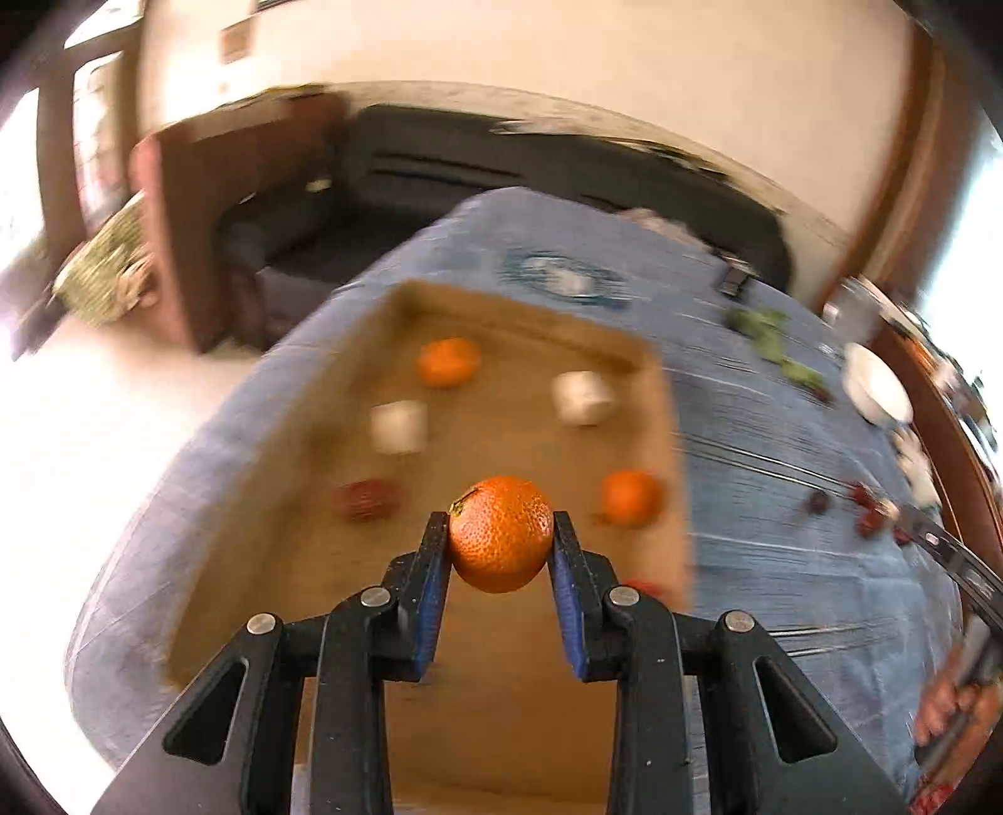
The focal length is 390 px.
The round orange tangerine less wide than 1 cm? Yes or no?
No.
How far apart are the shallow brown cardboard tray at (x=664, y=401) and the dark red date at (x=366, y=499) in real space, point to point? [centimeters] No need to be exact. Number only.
19
